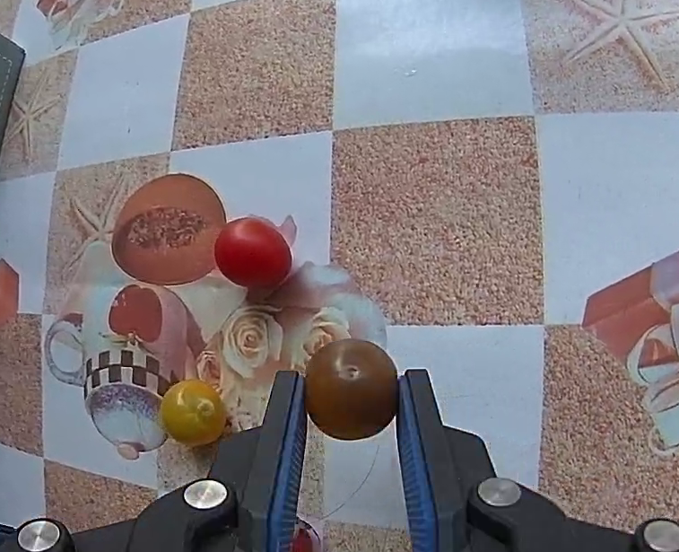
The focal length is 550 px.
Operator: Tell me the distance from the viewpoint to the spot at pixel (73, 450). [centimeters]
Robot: around 20.5 cm
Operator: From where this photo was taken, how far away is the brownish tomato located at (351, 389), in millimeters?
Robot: around 114 mm
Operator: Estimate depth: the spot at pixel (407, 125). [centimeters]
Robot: around 17.3 cm
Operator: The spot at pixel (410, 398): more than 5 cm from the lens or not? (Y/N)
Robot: Y
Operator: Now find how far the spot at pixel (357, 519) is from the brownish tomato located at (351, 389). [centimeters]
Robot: around 7.3 cm
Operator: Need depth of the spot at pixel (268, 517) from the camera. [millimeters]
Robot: around 77 mm
